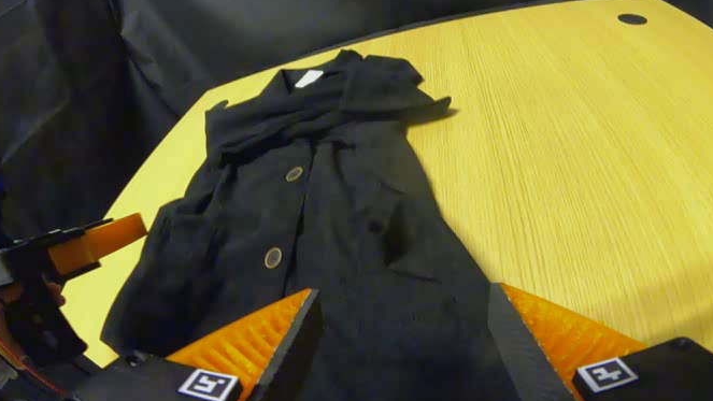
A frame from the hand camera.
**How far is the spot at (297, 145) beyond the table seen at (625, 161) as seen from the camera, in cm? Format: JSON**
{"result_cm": 17.1}

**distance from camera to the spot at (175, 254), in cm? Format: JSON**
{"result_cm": 34.3}

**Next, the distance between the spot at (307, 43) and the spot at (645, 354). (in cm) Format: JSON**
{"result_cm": 93.1}

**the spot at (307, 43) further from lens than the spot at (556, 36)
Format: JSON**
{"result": true}

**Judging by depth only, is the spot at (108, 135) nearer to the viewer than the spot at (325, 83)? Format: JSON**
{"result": false}

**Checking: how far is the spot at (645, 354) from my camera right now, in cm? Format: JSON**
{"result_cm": 6.4}

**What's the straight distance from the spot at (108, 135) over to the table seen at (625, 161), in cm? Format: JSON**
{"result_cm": 114.8}

